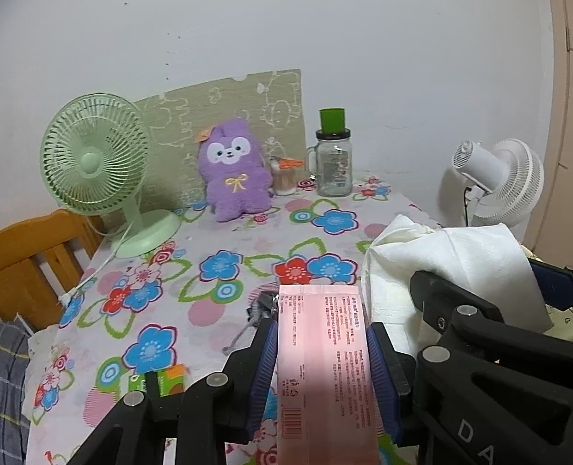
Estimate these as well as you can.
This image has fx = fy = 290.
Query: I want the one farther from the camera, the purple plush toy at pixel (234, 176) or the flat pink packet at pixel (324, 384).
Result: purple plush toy
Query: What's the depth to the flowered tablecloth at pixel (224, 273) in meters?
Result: 0.430
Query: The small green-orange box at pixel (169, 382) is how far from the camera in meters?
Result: 0.245
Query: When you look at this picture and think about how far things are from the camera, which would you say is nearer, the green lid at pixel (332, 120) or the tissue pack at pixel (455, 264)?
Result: tissue pack
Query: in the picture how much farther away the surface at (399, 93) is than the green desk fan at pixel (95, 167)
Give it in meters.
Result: 0.281
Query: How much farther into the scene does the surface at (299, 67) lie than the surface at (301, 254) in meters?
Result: 0.147
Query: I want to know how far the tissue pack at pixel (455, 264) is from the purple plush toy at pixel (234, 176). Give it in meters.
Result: 0.501
